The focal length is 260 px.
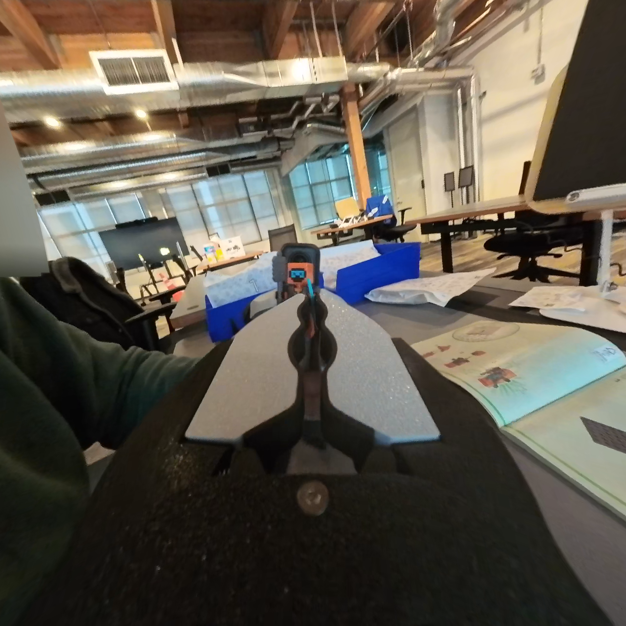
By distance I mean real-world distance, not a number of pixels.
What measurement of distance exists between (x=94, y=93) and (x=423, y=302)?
12.846ft

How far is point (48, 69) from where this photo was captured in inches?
108.47

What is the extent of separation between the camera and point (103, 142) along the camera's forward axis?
400.5 centimetres

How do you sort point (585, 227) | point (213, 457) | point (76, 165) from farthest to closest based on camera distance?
point (76, 165) > point (585, 227) > point (213, 457)

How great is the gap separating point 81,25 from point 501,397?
4746 mm

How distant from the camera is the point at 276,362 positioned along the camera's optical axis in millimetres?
85

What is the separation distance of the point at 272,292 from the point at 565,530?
243mm

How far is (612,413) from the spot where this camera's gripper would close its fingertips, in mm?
295

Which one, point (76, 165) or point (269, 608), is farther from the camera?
point (76, 165)

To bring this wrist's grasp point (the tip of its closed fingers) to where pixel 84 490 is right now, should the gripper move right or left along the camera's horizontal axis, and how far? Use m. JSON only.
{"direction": "left", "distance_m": 0.200}

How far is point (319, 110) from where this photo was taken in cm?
476.0

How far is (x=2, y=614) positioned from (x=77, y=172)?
637.3 centimetres

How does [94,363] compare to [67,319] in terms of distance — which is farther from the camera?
[67,319]

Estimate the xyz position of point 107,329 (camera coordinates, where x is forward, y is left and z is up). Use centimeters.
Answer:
(108.9, 85.4, -6.7)

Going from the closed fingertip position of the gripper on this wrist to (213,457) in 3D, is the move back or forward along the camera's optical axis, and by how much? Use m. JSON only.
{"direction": "back", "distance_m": 0.084}

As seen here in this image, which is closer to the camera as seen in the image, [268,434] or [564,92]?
[268,434]

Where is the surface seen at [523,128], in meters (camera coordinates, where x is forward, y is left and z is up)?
(3.853, -3.083, 2.700)

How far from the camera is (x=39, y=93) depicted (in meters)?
2.503

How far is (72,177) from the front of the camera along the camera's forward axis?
15.002 ft

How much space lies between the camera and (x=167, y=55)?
269.3cm

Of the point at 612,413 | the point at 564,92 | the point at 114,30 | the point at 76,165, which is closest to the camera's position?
the point at 612,413

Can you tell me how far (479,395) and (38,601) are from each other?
307 millimetres

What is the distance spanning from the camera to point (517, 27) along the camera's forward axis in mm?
3598

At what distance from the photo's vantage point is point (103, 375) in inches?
12.20

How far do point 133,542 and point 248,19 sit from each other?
4885mm

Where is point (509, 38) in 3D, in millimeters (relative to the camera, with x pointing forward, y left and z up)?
(3709, -2774, 3879)

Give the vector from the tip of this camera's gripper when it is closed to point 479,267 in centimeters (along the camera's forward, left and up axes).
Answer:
(298.6, -198.8, 53.4)
